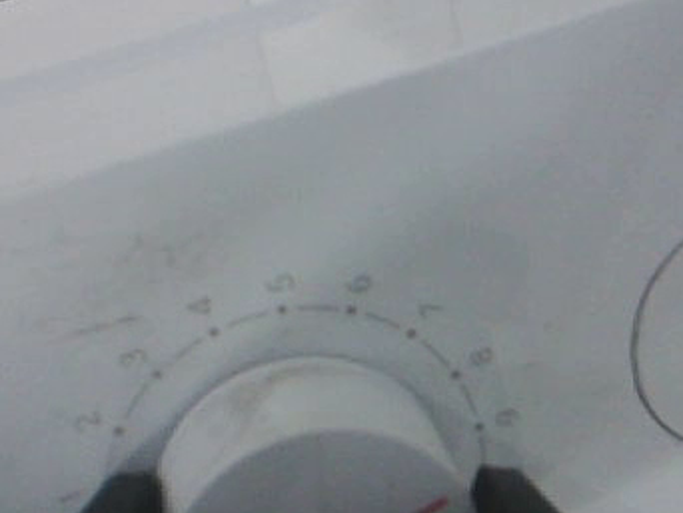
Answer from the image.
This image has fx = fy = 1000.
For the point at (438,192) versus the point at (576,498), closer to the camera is the point at (438,192).
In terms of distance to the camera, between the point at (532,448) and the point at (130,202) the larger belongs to the point at (532,448).
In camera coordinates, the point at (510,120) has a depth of 12.0 centimetres.
